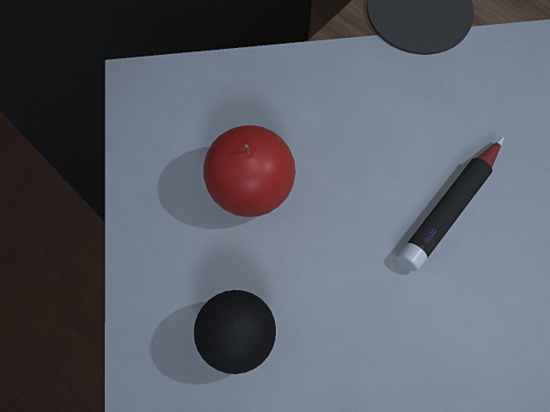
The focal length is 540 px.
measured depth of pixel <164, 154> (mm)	450
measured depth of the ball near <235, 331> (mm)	343
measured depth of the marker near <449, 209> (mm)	412
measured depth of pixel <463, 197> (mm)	416
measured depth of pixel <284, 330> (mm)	399
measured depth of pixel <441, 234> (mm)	408
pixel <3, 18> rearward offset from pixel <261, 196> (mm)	213
